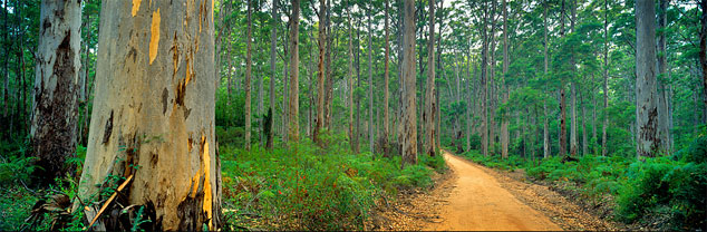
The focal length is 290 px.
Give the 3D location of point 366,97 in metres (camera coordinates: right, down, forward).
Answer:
(1.63, -2.34, 37.41)

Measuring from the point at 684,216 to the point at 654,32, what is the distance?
262 inches

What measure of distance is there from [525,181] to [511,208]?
8.59 metres

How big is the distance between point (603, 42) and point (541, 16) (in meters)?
5.23

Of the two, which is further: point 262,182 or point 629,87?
point 629,87

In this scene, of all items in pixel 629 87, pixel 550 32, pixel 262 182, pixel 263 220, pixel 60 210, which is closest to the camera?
pixel 60 210

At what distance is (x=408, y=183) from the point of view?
26.5ft

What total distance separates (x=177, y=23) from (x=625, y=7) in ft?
86.1

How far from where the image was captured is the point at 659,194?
448cm

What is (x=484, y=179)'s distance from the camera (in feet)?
36.8

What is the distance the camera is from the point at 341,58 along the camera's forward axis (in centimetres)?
3161

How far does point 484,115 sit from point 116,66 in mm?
25762

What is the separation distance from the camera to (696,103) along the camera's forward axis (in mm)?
20969

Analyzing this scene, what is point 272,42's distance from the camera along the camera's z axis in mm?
17078

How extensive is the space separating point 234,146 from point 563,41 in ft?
66.6

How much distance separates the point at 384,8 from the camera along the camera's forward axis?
23.7 m

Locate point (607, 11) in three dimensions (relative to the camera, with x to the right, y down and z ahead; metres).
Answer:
(18.05, -7.42, 20.95)

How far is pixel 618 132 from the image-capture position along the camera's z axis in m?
25.6

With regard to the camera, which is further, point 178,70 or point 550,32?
point 550,32

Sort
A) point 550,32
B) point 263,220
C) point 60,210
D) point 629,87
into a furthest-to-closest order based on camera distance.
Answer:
point 629,87 > point 550,32 > point 263,220 > point 60,210

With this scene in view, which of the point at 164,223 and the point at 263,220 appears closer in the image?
the point at 164,223

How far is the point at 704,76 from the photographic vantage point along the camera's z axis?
582 cm

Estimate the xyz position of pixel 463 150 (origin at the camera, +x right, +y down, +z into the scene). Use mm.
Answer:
(12672, 3924, 33969)
